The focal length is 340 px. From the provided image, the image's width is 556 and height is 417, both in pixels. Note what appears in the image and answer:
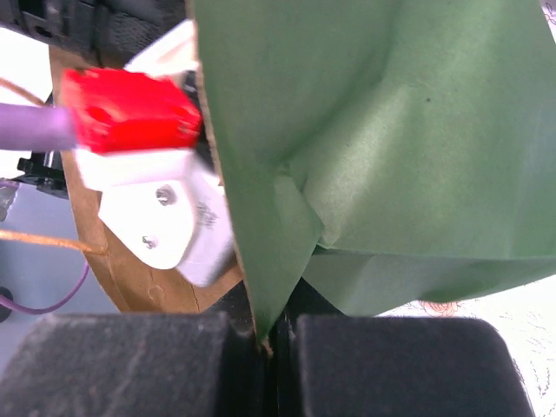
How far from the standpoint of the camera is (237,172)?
3.07 inches

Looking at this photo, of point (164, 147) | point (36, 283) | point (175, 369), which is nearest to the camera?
point (175, 369)

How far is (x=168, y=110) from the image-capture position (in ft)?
0.237

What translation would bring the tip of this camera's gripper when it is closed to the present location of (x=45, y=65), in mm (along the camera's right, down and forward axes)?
(-420, -285, 462)

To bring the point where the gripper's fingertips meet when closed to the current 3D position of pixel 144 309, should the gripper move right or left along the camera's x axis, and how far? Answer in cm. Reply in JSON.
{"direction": "left", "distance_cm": 5.9}

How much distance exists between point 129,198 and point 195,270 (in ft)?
0.089

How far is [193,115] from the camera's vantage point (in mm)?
74

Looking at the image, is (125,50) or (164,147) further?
(125,50)

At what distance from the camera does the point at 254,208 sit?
0.081 metres

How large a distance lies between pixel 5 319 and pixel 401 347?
2.560ft

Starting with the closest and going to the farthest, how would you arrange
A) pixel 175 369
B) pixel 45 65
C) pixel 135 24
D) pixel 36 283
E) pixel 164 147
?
pixel 175 369 < pixel 164 147 < pixel 135 24 < pixel 36 283 < pixel 45 65

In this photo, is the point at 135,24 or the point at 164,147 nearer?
the point at 164,147

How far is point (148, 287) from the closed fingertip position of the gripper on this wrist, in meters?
0.061

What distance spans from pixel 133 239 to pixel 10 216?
736mm

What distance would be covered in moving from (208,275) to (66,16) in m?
0.106

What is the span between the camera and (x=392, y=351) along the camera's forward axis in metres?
0.031

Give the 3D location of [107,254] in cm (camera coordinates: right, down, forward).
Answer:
(-7.8, 1.9, 15.5)

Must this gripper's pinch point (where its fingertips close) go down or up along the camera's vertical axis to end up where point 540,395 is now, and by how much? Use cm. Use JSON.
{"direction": "down", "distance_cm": 11.0}

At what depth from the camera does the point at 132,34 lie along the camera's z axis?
12.3 centimetres

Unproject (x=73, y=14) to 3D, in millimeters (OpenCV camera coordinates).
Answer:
(-72, -70, 118)

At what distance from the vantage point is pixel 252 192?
8.2 cm

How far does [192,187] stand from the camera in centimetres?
8.2

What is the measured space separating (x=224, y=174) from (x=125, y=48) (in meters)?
0.087

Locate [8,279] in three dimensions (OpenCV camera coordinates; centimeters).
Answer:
(-49.6, 12.3, 62.0)

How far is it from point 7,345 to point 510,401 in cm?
77.6

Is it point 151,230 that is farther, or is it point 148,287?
point 148,287

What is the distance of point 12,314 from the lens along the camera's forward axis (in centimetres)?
59.8
